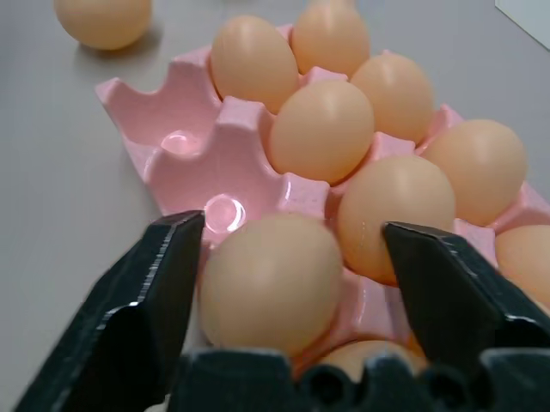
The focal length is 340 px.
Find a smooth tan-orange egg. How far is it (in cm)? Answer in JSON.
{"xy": [398, 89], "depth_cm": 14.7}
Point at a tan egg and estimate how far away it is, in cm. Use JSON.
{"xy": [479, 154], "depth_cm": 13.1}
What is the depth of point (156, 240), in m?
0.07
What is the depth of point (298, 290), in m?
0.09
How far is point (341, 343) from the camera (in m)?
0.10
